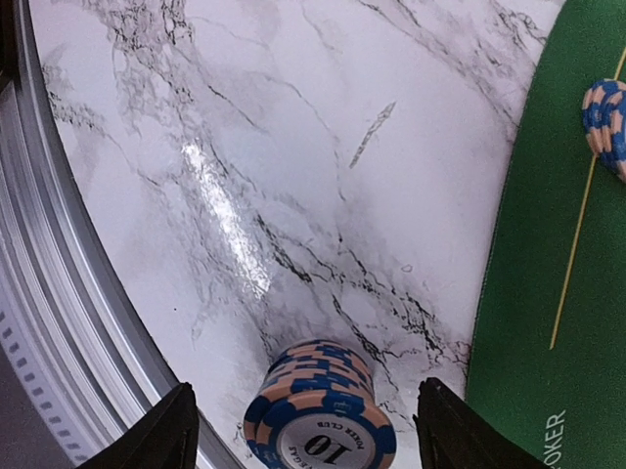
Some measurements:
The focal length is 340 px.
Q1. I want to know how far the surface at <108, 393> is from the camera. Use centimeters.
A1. approximately 14.4 cm

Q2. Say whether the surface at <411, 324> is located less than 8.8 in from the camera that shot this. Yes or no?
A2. yes

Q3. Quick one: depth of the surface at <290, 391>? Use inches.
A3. approximately 3.3 in

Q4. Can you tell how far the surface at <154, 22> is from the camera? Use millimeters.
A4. approximately 120 mm

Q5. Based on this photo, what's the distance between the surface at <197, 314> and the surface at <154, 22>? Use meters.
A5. approximately 0.129 m

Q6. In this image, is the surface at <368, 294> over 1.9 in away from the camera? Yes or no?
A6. yes

